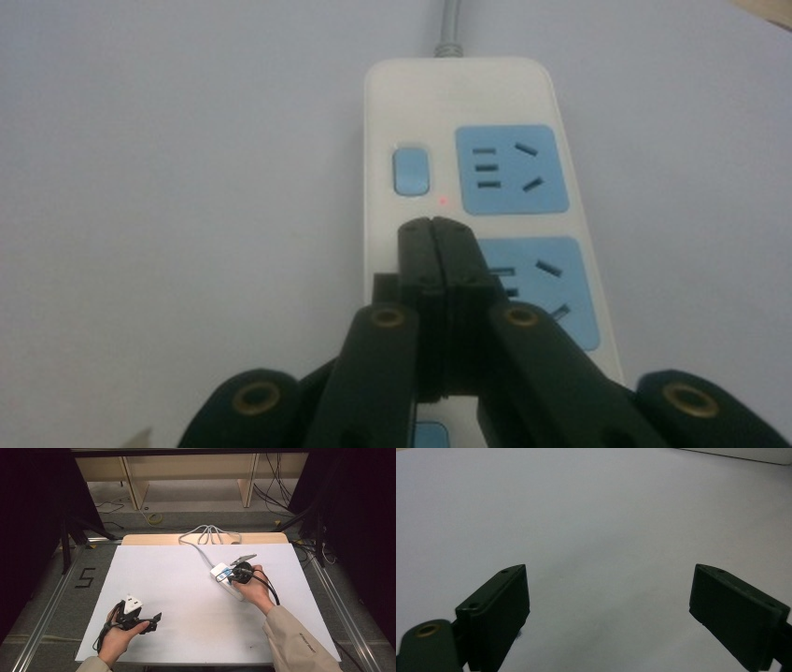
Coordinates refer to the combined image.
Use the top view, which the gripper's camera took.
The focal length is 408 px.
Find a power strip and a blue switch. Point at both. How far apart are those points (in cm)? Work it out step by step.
Power strip: at (467, 92), depth ≈ 14.9 cm
Blue switch: at (412, 172), depth ≈ 13.6 cm
Difference across the image ≈ 3.7 cm
Depth difference = 14.9 - 13.6 = 1.3 cm
Total distance = sqrt(difference across the image^2 + depth difference^2) = sqrt(3.7^2 + 1.3^2) = 3.9 cm
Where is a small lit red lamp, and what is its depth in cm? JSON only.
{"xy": [443, 198], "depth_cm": 13.1}
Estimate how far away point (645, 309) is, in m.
0.147
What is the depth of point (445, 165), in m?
0.136
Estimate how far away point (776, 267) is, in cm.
15.3
